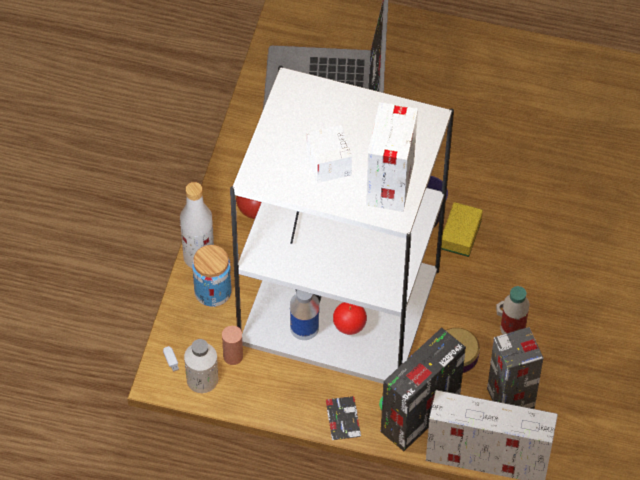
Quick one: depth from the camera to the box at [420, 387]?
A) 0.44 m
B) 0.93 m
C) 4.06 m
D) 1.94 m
C) 4.06 m
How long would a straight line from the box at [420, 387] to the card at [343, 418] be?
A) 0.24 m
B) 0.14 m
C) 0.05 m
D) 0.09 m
A) 0.24 m
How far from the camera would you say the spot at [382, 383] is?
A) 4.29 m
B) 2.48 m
A) 4.29 m
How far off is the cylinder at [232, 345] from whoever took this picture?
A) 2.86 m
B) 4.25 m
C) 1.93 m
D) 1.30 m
B) 4.25 m
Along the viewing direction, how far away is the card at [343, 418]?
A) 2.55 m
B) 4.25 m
B) 4.25 m
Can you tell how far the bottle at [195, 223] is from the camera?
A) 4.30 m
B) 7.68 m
A) 4.30 m
